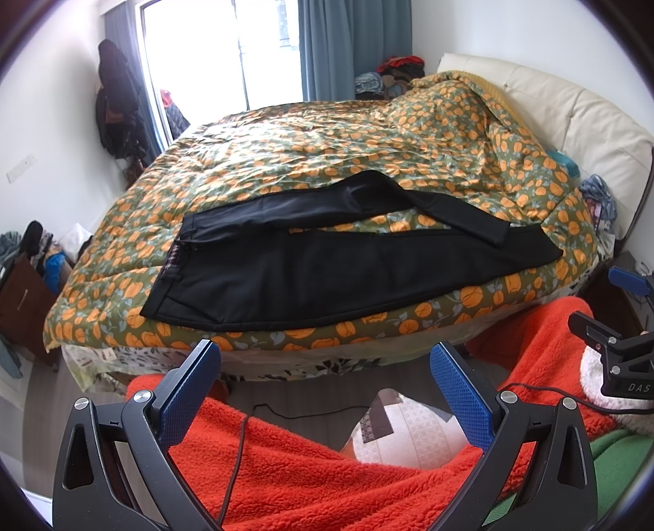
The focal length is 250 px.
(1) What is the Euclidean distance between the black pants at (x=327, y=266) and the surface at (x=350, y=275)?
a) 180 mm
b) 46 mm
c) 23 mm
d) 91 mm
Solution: b
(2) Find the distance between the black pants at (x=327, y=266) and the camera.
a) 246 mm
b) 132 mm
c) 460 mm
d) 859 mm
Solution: c
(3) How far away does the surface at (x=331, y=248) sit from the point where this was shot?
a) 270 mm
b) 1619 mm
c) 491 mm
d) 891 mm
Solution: c
